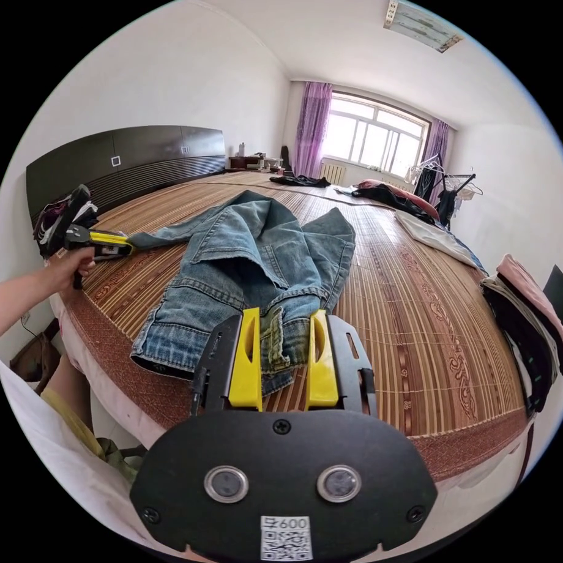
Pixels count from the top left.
What's the distance to the spot at (314, 213) from the camera position?
Answer:
about 0.760 metres
Can you tell how far the spot at (267, 165) is from the camera?
Answer:
about 2.735 metres
Which sits closer to the camera, the spot at (349, 152) or the spot at (417, 236), in this frame?
Answer:
the spot at (417, 236)
How far is the spot at (377, 209) from me, looking through this camera?
Answer:
about 0.977 metres
Depth reading at the spot at (347, 207)?
Answer:
about 0.951 metres
What's the range from the camera to the spot at (229, 139)?
Answer:
about 2.240 metres
